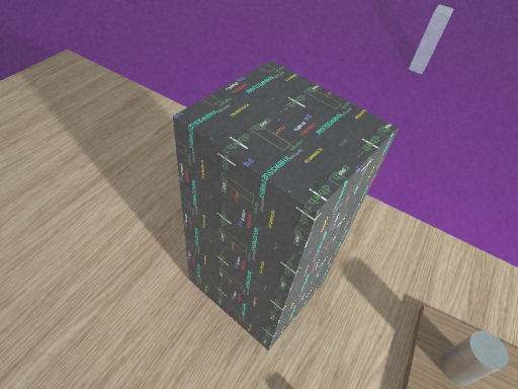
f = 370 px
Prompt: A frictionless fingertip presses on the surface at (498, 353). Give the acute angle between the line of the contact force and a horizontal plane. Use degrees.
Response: 90

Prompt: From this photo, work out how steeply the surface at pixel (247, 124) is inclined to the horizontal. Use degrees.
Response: 0

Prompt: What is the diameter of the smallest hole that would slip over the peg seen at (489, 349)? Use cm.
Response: 2.9

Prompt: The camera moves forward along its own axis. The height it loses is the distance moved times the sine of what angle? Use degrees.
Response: 49

